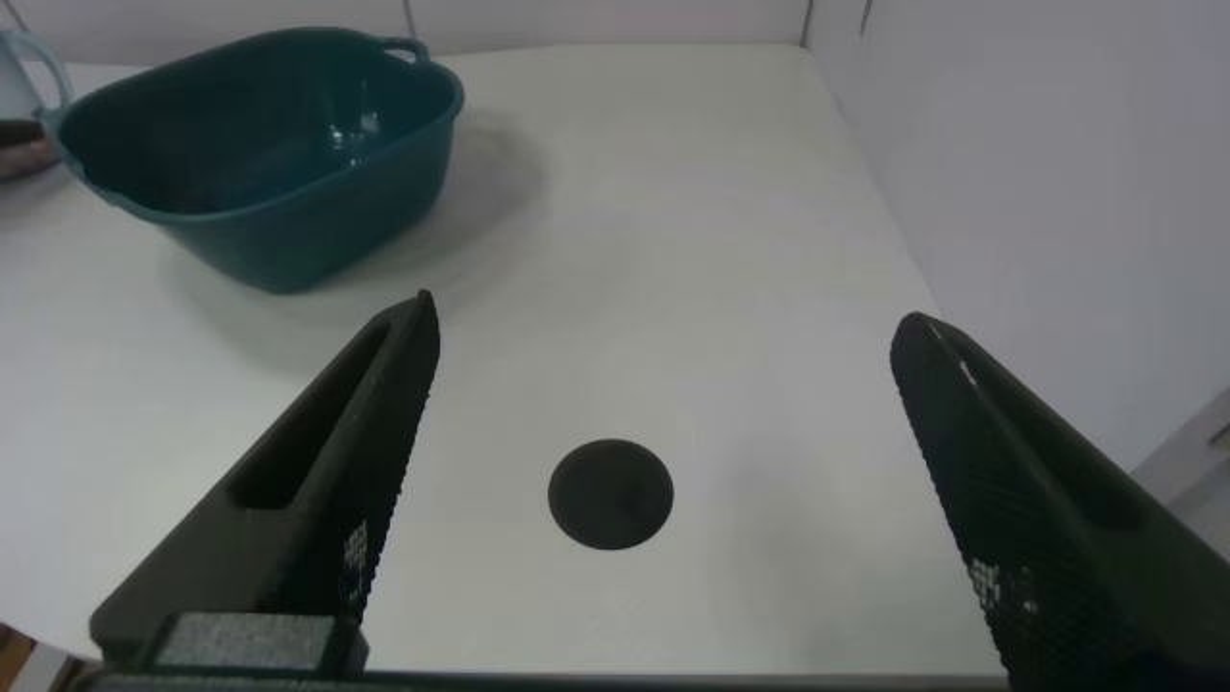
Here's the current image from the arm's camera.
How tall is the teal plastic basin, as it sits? 3.1 inches
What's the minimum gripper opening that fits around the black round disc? 2.2 inches
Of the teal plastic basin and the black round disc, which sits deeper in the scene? the teal plastic basin
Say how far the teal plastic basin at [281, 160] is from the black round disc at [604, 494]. 14.9 inches
